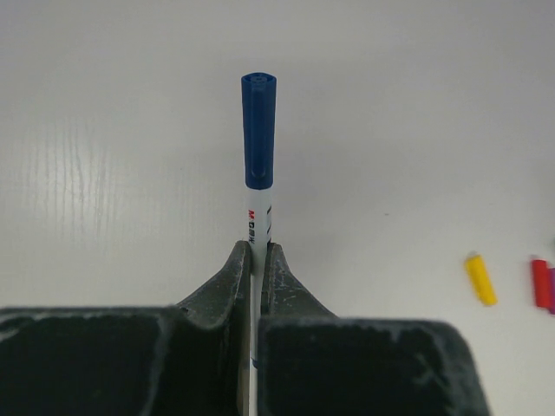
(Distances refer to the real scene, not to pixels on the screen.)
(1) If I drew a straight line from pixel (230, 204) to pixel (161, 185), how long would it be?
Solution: 52mm.
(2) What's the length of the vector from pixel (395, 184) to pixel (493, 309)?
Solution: 139mm.
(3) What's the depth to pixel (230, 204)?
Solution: 260mm.
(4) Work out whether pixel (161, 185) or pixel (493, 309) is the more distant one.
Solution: Pixel (493, 309).
